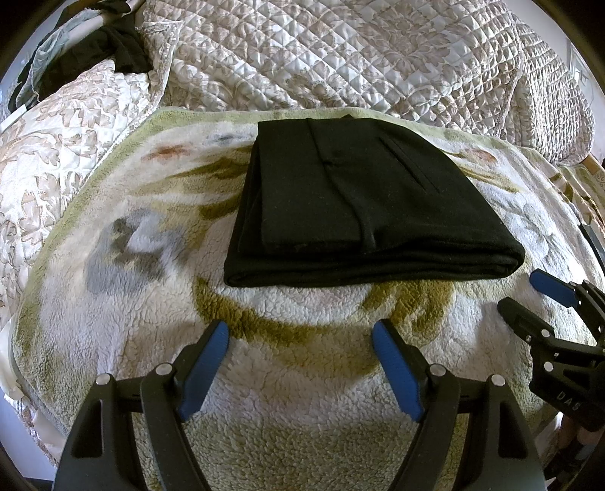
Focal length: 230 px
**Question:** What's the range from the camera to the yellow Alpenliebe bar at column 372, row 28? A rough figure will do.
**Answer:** I don't see any yellow Alpenliebe bar in this image.

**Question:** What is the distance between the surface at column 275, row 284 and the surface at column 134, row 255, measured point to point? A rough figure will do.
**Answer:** Estimated: 0.11 metres.

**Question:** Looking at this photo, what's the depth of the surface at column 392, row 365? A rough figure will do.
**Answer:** It's about 0.08 metres away.

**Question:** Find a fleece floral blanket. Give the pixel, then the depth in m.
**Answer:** column 294, row 378, 0.10 metres

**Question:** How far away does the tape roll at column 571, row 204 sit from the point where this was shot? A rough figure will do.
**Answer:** I'd need a view that shows the tape roll, and this one doesn't.

